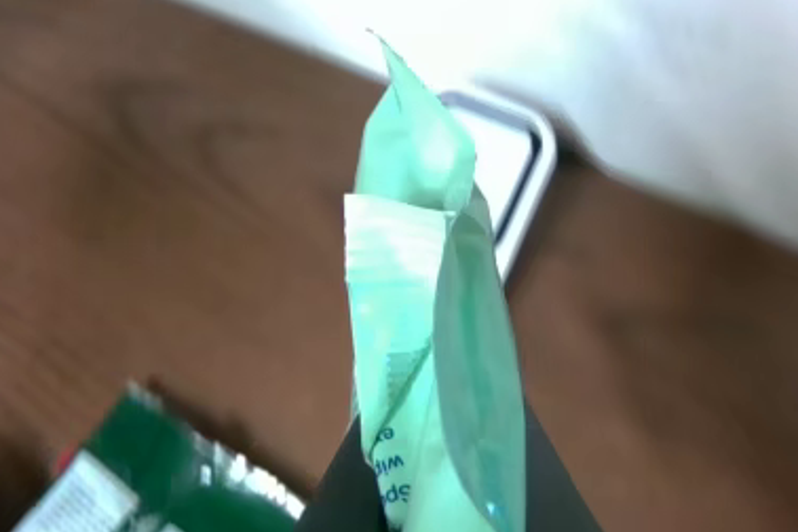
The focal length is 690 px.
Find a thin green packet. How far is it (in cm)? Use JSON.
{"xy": [438, 404], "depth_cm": 7.1}
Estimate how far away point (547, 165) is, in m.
0.39
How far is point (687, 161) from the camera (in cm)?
44.1
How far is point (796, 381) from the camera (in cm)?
41.2
